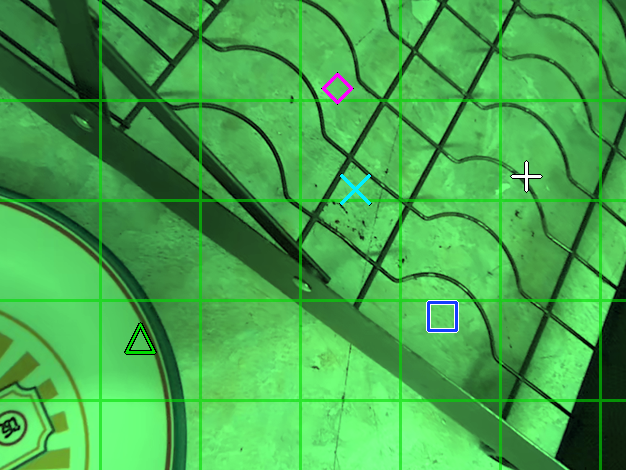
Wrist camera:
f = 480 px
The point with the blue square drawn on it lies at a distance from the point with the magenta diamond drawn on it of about 0.126 metres.
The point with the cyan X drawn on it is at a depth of 0.253 metres.
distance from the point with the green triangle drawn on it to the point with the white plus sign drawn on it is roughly 0.224 metres
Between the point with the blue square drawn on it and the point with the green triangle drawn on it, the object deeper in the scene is the point with the blue square drawn on it.
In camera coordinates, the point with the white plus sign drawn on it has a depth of 0.282 metres.
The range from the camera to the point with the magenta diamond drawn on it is 0.259 metres.
